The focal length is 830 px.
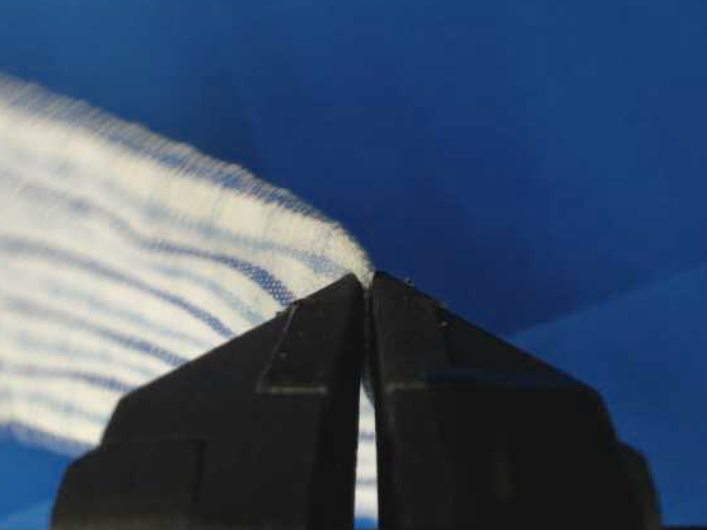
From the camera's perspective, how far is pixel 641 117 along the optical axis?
31.0cm

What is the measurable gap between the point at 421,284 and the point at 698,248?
0.101m

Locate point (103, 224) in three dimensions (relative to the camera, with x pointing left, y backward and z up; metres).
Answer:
(0.085, -0.283, 0.014)

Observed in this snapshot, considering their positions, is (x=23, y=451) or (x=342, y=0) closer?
(x=23, y=451)

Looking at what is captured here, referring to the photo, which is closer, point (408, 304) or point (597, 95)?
point (408, 304)

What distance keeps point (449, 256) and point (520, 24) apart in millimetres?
101

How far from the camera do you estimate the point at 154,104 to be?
311 millimetres

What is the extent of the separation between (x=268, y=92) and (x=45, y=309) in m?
0.113

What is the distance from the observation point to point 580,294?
0.289 meters

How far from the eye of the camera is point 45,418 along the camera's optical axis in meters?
0.273

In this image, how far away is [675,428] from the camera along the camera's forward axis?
276mm

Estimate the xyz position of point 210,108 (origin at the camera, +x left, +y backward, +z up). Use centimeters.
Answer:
(5.4, -31.0, 5.9)

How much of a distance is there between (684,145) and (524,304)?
8.9 centimetres

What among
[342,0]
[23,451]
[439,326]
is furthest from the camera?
[342,0]

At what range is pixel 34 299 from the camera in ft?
0.933

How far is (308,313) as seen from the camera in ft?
0.387

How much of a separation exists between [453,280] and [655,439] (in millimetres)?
86

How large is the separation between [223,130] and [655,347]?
0.173 meters

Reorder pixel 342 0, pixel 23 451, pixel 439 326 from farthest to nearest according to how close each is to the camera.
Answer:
1. pixel 342 0
2. pixel 23 451
3. pixel 439 326

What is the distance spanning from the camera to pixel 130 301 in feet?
0.912

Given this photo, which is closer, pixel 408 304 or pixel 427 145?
pixel 408 304

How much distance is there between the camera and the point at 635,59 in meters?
0.318

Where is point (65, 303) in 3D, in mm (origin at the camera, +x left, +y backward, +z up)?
(98, -283, -13)
